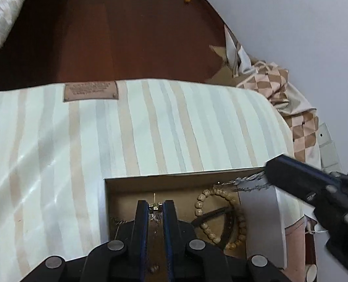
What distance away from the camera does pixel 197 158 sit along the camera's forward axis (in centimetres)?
26.1

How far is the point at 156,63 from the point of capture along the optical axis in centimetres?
91.4

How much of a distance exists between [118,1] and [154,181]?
4.508 ft

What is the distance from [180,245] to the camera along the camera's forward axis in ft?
0.259

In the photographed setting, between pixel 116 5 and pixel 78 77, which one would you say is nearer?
pixel 78 77

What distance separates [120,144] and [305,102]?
0.727 meters

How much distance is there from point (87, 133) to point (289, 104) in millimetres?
723

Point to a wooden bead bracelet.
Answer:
(221, 219)

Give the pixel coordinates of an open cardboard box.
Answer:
[178, 181]

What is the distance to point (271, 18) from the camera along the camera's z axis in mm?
805

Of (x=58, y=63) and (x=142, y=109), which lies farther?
(x=58, y=63)

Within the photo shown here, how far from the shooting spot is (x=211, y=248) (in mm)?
75

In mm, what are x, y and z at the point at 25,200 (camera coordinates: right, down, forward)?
(-163, 65, 171)

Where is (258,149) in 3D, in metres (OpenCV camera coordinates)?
(0.134, 0.012, 0.297)

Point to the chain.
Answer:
(245, 181)

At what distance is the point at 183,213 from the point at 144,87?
17.9 centimetres

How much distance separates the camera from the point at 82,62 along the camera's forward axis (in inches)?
31.29

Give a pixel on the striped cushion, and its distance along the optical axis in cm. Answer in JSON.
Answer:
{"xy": [54, 160], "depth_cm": 19.9}

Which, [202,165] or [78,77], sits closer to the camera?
[202,165]

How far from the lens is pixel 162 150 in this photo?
25.0 centimetres

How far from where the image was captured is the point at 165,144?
25.4cm
